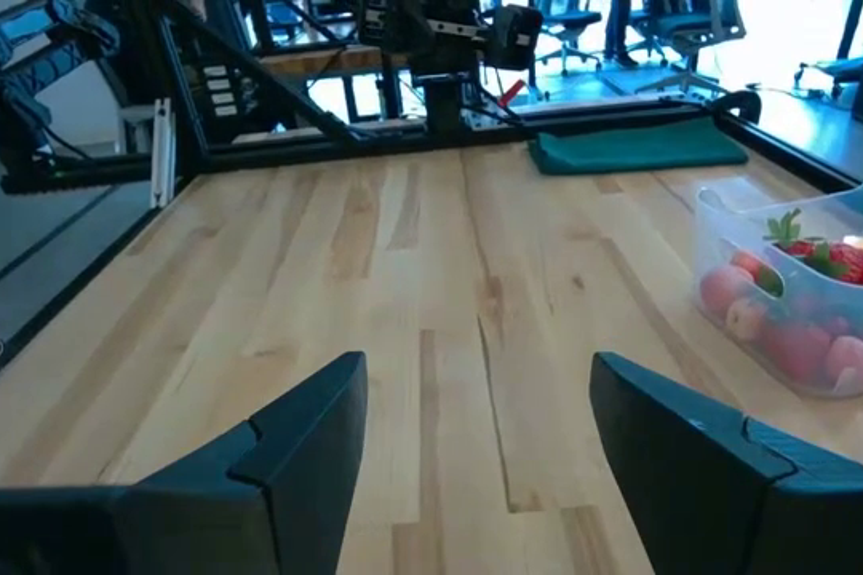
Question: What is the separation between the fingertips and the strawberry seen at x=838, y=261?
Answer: 29.8 centimeters

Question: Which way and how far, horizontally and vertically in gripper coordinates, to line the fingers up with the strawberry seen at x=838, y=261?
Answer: right by 22.1 centimeters; down by 3.7 centimeters

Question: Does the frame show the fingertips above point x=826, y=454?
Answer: yes

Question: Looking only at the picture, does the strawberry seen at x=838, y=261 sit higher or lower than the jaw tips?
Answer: higher

